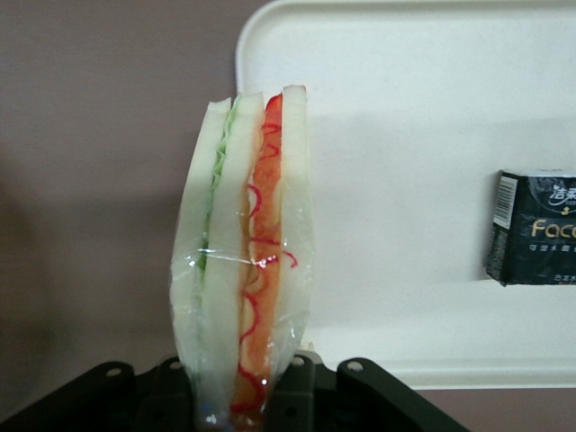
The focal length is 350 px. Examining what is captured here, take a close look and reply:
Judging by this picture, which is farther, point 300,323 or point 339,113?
point 339,113

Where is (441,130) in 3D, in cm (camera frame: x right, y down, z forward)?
(9.8, -5.8, 22.6)

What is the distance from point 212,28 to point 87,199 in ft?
0.465

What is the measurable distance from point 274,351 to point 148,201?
17.1 centimetres

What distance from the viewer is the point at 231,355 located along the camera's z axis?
106 millimetres

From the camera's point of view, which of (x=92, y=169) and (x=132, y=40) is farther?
(x=92, y=169)

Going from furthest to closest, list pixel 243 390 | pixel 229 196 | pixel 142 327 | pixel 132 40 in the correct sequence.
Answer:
1. pixel 142 327
2. pixel 132 40
3. pixel 229 196
4. pixel 243 390

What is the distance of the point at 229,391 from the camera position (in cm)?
10.3

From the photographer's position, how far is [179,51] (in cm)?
21.7

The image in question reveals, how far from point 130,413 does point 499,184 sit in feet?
0.803

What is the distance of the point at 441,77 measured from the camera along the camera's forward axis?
0.218 metres

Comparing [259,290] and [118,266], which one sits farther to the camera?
[118,266]

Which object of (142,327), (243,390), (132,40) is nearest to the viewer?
(243,390)

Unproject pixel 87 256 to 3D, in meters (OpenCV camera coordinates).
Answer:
(-0.147, 0.026, 0.251)

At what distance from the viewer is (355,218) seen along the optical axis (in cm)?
24.1

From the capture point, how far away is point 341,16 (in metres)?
0.209

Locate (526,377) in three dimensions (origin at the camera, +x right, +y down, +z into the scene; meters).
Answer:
(0.185, 0.123, 0.272)

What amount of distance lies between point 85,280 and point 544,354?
35.2 cm

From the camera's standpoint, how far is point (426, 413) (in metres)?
0.091

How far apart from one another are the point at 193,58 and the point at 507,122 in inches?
8.08

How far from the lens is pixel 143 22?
21.2 centimetres

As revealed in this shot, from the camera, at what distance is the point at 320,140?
0.227m
